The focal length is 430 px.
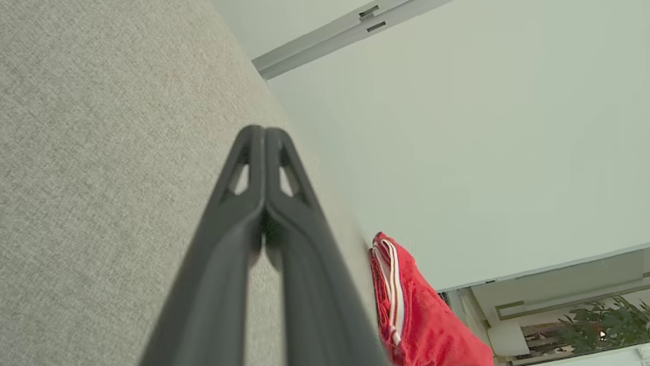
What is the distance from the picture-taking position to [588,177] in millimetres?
1115

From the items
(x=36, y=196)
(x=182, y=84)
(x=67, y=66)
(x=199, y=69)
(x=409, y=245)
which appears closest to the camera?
(x=36, y=196)

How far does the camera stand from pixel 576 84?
0.904 metres

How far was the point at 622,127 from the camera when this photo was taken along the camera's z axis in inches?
39.37

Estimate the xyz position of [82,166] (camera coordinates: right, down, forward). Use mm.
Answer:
(-116, -7, 190)

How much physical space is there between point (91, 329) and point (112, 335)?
0.012 meters

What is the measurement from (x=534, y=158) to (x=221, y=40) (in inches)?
34.62

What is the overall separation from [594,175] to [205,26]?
1.056m

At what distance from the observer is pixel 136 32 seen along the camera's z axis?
252 millimetres

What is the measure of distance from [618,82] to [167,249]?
970mm

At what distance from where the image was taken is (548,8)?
0.770m

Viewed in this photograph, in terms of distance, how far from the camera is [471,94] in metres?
0.899

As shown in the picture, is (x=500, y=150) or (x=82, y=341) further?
(x=500, y=150)

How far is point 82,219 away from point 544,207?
1.196 meters

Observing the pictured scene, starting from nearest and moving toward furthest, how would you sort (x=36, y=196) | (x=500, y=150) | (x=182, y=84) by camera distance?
1. (x=36, y=196)
2. (x=182, y=84)
3. (x=500, y=150)

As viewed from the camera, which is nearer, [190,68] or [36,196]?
[36,196]

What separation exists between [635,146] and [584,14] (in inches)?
15.98

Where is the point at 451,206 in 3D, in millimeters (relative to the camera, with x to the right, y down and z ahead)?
(312, 52, 1160)

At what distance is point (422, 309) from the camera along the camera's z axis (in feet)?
1.888

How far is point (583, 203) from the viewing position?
3.893ft

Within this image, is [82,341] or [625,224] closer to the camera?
[82,341]

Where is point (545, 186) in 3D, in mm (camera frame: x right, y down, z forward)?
(520, 1, 1126)

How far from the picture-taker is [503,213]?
1.195m
